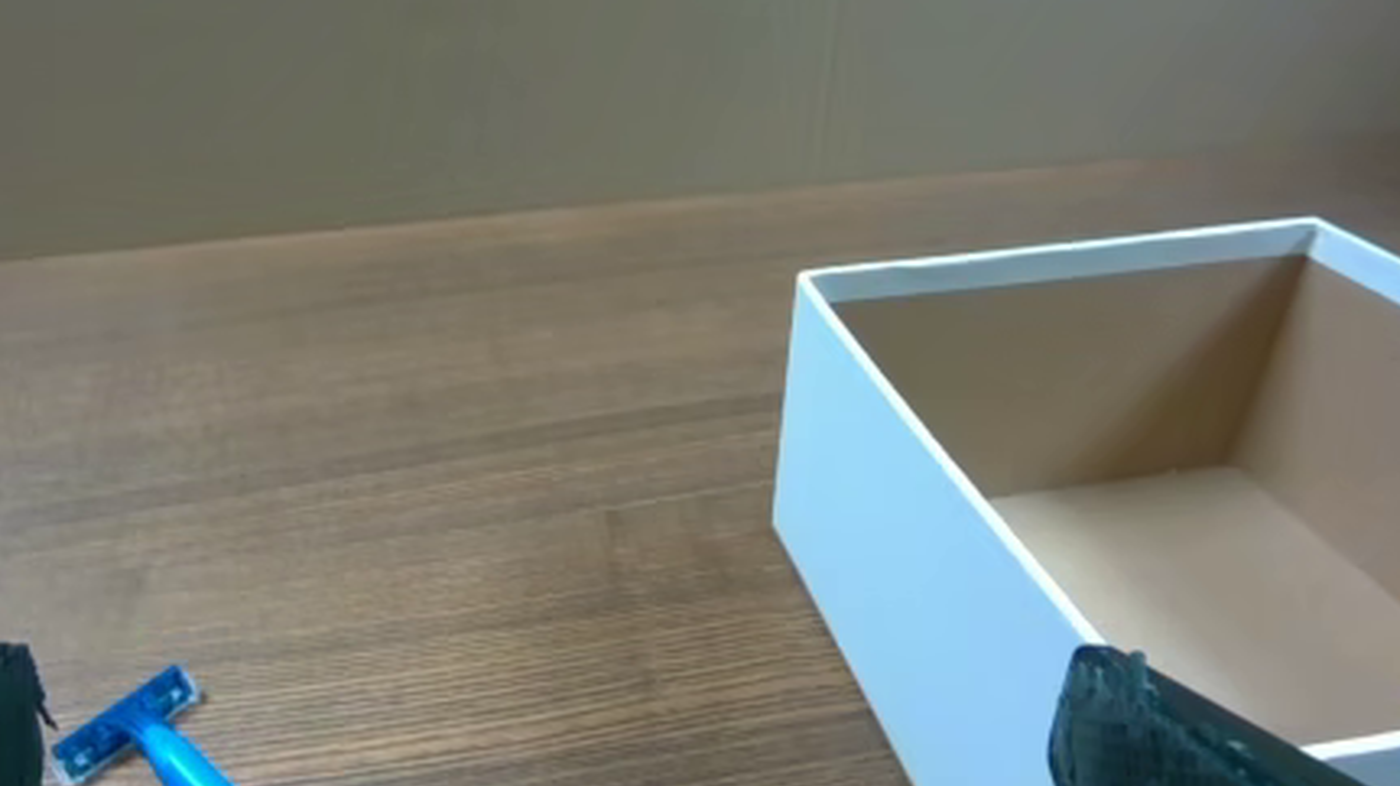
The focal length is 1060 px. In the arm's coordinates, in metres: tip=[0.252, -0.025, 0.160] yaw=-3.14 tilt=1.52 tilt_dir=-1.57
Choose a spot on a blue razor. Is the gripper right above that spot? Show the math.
Blue razor: at (138, 716)
Going straight down, the gripper lands: below the image
Offset right in the image ≈ -0.123 m
Offset up in the image ≈ 0.140 m
Image right, in the arm's axes = (cos(yaw), sin(yaw)) = (cos(-3.14), sin(-3.14)) = (-1.000, -0.002)
Image up, in the arm's axes = (-sin(yaw), cos(yaw)) = (0.002, -1.000)
Move = offset right · image right + offset up · image up = -0.123 · (-1.000, -0.002) + 0.140 · (0.002, -1.000) = (0.123, -0.140) m
Goal = tip + move = (0.252, -0.025) + (0.123, -0.140) = (0.375, -0.165) m
Distance to move = √(0.123² + (-0.140)²) = 0.186 m
Lined up (within 0.02 m)? 0.186 ≥ 0.02, so no
